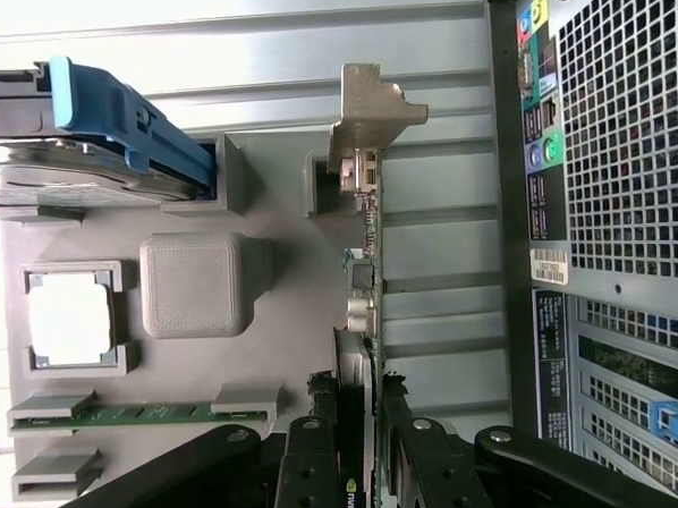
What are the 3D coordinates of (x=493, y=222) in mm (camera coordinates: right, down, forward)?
(92, -18, 267)

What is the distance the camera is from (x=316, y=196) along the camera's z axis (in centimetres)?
23.1

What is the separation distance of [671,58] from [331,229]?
16.8cm

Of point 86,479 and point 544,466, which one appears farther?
point 86,479

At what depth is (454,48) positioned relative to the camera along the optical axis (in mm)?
263

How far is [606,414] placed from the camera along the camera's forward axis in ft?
0.736

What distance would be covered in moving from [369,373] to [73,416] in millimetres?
186

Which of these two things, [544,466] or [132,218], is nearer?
[544,466]

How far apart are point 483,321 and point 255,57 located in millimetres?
206

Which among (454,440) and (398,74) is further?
(398,74)

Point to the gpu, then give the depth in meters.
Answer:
(363, 286), 0.151 meters

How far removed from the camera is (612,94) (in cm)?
17.9

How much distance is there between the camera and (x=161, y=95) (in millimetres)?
261

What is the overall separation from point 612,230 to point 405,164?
11.9 centimetres

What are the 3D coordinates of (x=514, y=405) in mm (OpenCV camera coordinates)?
(101, 88, 257)

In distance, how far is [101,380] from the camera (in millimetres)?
256

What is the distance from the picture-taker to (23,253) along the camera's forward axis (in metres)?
0.253

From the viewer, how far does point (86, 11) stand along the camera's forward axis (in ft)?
0.848
